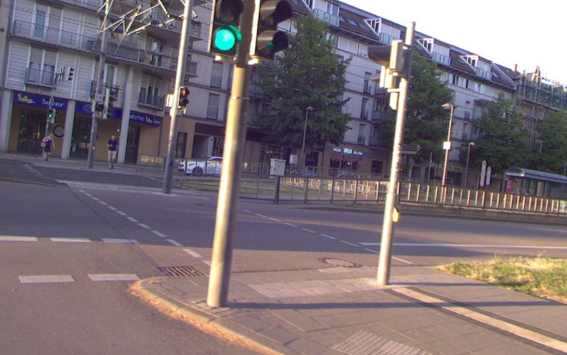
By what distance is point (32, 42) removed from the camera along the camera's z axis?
98.8ft

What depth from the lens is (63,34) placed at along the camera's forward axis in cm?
3154

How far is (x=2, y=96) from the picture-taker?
1175 inches

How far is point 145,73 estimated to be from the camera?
36.2m

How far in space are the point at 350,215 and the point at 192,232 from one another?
8699 mm

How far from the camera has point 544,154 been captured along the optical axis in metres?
66.3

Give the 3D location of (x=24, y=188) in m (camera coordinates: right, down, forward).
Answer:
(-6.65, 0.28, 12.39)

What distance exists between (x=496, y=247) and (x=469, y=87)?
5554cm

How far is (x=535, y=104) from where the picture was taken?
69925 mm

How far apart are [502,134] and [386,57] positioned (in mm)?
57879

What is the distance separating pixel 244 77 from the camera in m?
4.62

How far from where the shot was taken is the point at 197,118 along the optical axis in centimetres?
4183

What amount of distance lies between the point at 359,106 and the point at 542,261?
42.1m

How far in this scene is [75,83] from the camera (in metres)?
32.3

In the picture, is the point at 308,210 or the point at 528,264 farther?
the point at 308,210

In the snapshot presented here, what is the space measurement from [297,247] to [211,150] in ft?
114

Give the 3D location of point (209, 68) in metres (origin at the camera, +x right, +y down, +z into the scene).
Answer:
(-6.50, -9.19, 42.08)

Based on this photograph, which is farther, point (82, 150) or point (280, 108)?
point (82, 150)

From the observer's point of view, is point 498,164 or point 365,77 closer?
point 365,77

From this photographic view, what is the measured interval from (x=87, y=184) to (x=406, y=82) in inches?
482

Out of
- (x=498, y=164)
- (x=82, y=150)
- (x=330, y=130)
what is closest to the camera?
(x=330, y=130)

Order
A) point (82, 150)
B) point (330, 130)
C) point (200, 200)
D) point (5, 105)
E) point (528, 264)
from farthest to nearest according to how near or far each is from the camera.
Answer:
point (82, 150) → point (330, 130) → point (5, 105) → point (200, 200) → point (528, 264)

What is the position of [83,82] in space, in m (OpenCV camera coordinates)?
(-13.61, -6.23, 32.62)
